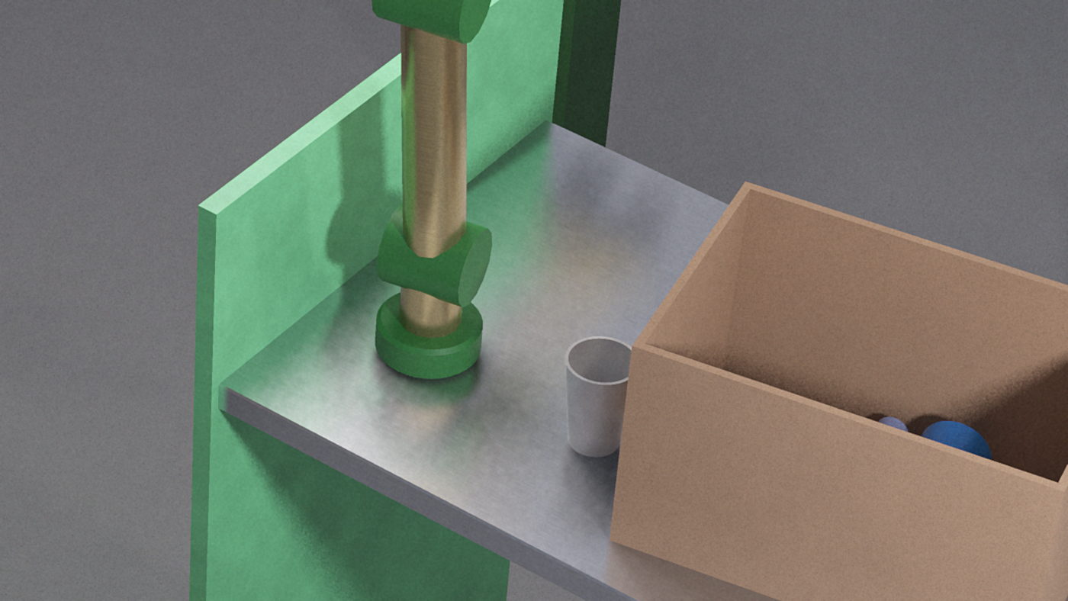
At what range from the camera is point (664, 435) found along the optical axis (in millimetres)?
3221

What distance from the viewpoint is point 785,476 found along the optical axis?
319.0cm

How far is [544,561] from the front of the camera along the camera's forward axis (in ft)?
10.832

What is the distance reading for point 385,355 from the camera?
136.59 inches

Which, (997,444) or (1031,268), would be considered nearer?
(997,444)

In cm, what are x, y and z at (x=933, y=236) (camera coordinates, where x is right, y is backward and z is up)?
(54.8, -522.4, 8.7)

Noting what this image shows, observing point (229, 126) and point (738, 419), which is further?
point (229, 126)

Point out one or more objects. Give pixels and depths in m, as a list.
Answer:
- cup (596, 393): 3.343 m

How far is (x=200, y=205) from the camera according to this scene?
130.55 inches

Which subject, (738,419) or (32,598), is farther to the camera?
(32,598)

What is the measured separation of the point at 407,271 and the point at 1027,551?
63.3 centimetres

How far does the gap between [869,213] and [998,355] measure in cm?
191.3

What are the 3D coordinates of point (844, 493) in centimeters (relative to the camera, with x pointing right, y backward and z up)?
(25.8, -317.4, -16.1)

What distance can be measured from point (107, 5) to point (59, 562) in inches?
46.41

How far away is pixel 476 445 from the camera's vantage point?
11.159ft

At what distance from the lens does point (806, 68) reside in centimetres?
551.4

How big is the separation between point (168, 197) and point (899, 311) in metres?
1.979

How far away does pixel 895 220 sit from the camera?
524.6 cm
